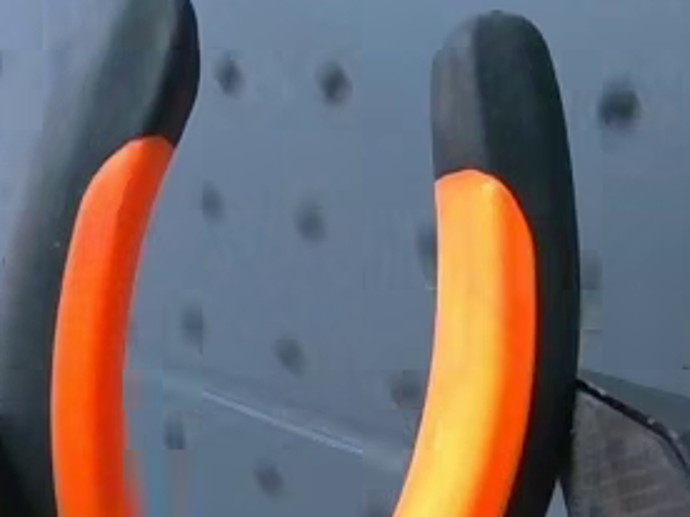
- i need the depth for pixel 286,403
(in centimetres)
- Pixel 286,403 is at a depth of 17.4 cm.
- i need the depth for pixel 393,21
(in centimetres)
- Pixel 393,21 is at a depth of 16.3 cm.
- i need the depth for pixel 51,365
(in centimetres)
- Pixel 51,365 is at a depth of 8.0 cm.
